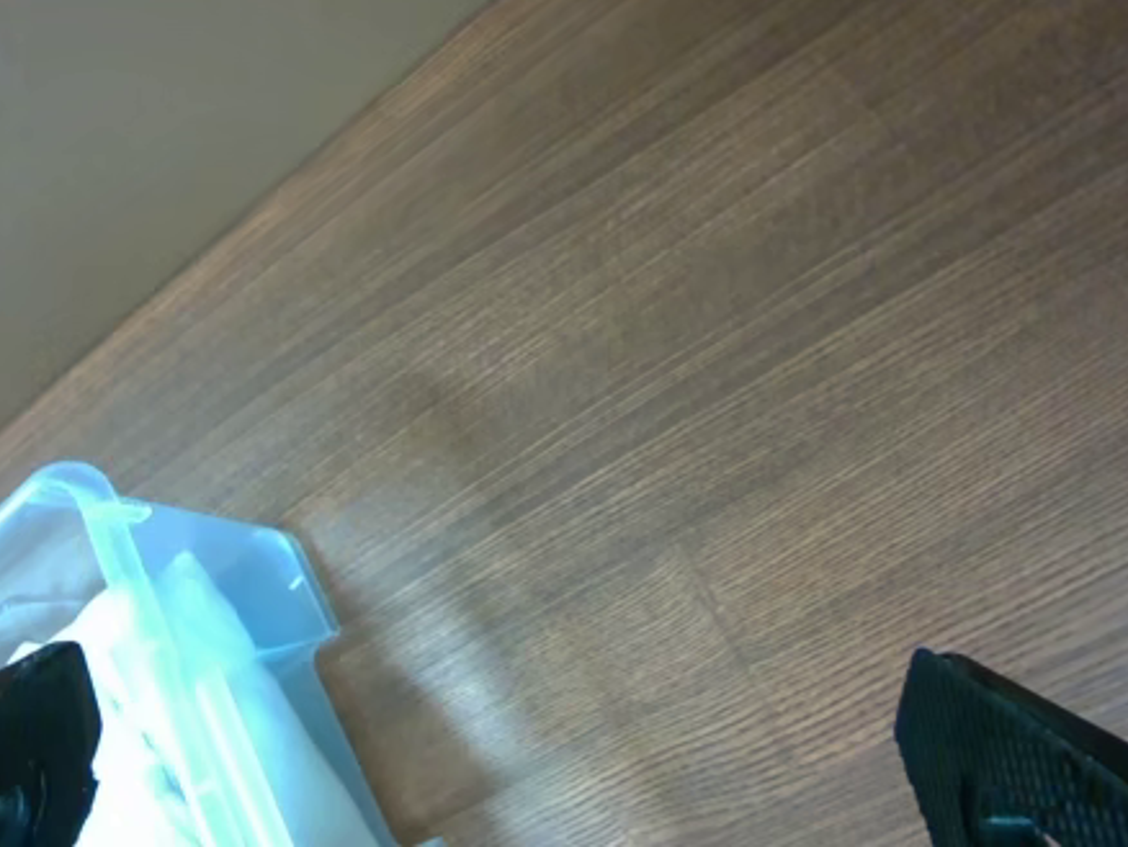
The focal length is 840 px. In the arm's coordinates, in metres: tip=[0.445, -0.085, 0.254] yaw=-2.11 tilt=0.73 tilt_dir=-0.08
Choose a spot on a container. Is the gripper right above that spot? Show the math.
Container: pixel (184, 593)
Where the gripper would land: (763, 598)
Offset right in the image ≈ -0.197 m
Offset up in the image ≈ 0.001 m
Image right, in the arm's axes = (cos(yaw), sin(yaw)) = (cos(-2.11), sin(-2.11)) = (-0.513, -0.858)
Image up, in the arm's axes = (-sin(yaw), cos(yaw)) = (0.858, -0.513)
Move = offset right * image right + offset up * image up = -0.197 * (-0.513, -0.858) + 0.001 * (0.858, -0.513) = (0.102, 0.169) m
Goal = tip + move = (0.445, -0.085) + (0.102, 0.169) = (0.547, 0.084) m
Distance to move = sqrt(0.102^2 + 0.169^2) = 0.197 m
Lined up (within 0.02 m)? 0.197 >= 0.02, so no
